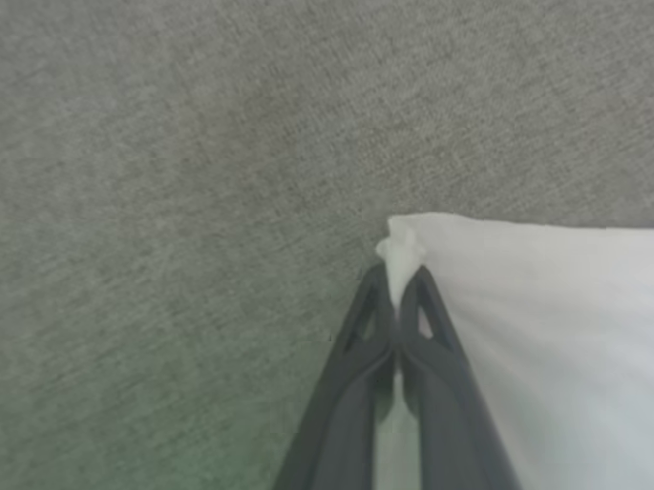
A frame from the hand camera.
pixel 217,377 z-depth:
0.097 meters
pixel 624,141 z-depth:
0.092 meters
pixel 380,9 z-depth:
0.099 meters
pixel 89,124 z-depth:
0.103 meters
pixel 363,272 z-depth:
0.095 meters
